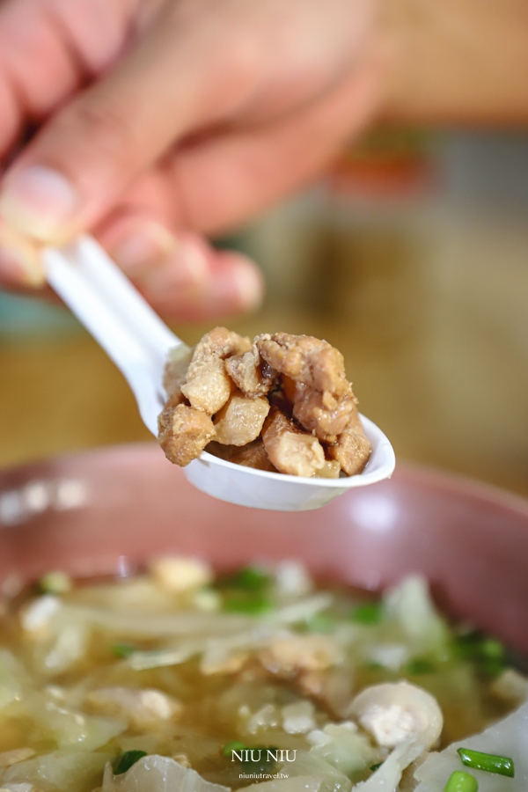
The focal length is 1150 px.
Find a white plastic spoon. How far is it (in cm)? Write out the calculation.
Position in the image: (147, 370)
Edge pixels: (44, 257), (321, 505)
Span in the image = √((321 − 44)² + (505 − 257)²) = 372 px
Real span ≈ 8.2 cm
Distance from the camera = focal length × real span ÷ span in the image = 1150 × 8.2 ÷ 372 = 25.3 cm
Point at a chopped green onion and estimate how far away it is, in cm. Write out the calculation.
Position in the image: (487, 762)
Edge pixels: (457, 752), (514, 769)
Span in the image = √((514 − 457)² + (769 − 752)²) = 59 px
Real span ≈ 1.1 cm
Distance from the camera = focal length × real span ÷ span in the image = 1150 × 1.1 ÷ 59 = 21.4 cm
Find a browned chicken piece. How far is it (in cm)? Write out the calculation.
Position in the image: (305, 361)
Edge pixels: (256, 338), (348, 383)
Span in the image = √((348 − 256)² + (383 − 338)²) = 102 px
Real span ≈ 1.8 cm
Distance from the camera = focal length × real span ÷ span in the image = 1150 × 1.8 ÷ 102 = 20.3 cm
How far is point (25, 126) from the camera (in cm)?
31.8
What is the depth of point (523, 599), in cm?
24.4
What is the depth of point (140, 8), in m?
0.329
